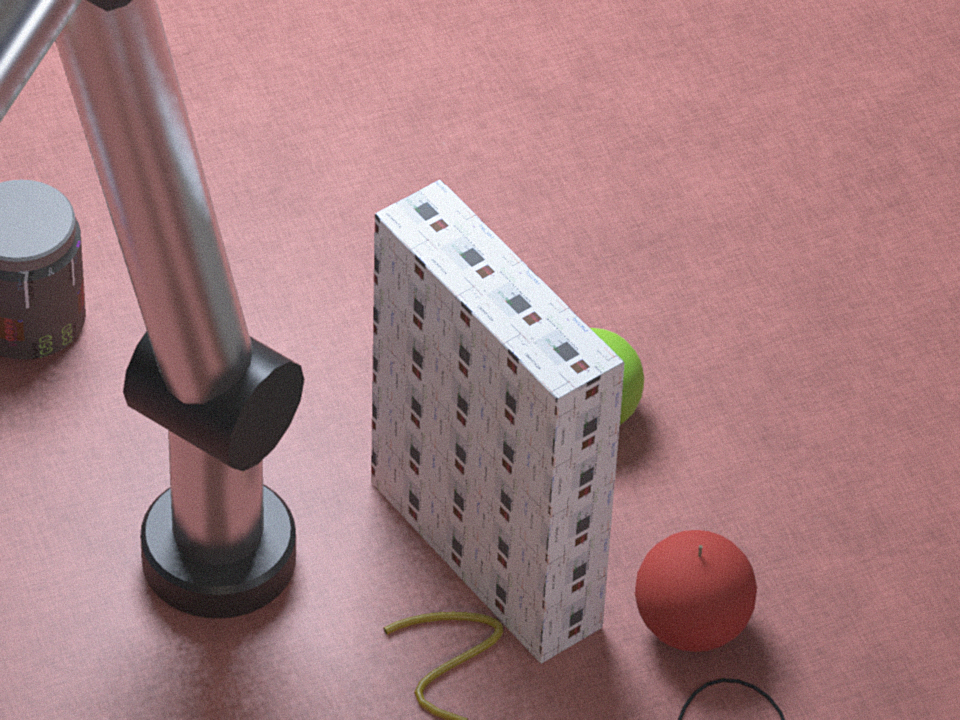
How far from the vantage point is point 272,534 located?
9.742 feet

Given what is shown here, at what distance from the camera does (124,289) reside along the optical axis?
3163mm

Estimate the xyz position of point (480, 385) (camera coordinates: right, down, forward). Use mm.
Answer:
(0, 17, 2820)

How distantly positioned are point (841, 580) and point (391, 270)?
40.8cm

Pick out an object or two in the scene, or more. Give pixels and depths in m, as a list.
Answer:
- box (493, 419): 2.827 m

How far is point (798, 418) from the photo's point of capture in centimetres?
309.8

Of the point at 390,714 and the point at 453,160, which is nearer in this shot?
the point at 390,714

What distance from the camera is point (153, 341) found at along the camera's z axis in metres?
2.768

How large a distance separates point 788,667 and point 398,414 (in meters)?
0.322

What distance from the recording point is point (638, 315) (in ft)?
10.368

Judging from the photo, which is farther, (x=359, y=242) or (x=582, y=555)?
(x=359, y=242)

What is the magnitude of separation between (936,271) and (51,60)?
0.706m

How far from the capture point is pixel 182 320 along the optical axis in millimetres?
2723

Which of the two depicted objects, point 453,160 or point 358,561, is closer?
point 358,561

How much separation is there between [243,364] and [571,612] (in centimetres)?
30.3

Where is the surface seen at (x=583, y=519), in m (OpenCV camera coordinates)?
(0.069, 0.107, 2.853)

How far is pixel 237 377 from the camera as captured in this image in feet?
9.198

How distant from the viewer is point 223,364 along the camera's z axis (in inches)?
109.50
